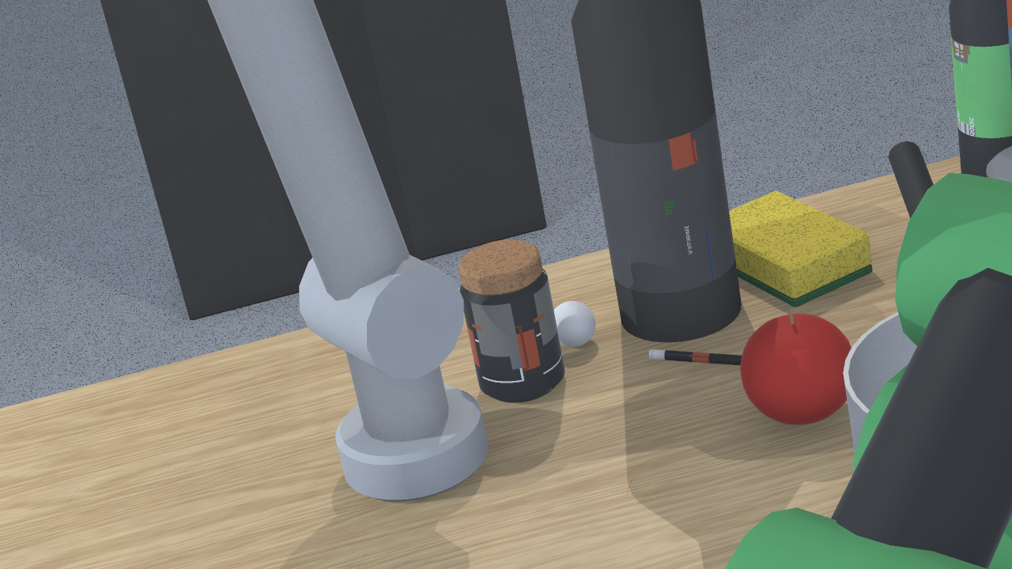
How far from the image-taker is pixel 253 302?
120.81 inches

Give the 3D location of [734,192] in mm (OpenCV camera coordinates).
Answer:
(360, -145, 3131)

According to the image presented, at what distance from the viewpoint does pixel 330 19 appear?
2908mm

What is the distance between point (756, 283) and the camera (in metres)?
1.46

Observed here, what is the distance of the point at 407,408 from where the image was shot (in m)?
1.27

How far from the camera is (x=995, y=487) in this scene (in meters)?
0.79

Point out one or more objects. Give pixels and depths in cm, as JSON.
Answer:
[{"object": "jar", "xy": [511, 321], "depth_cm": 133.5}]

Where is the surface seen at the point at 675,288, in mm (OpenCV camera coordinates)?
(118, 3, 1387)

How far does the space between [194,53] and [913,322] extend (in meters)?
2.12

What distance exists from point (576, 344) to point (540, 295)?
0.09 metres

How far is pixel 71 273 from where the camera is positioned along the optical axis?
3.29 m

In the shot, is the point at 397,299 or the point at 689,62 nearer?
the point at 397,299

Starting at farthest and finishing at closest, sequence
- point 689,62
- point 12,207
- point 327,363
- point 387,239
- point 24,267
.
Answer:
point 12,207 > point 24,267 > point 327,363 > point 689,62 > point 387,239

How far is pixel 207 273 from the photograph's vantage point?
3031 mm

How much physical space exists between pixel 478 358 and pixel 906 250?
528mm

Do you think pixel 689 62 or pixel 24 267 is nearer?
pixel 689 62

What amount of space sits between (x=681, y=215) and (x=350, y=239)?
264mm

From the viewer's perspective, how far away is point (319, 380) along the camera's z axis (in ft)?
4.75
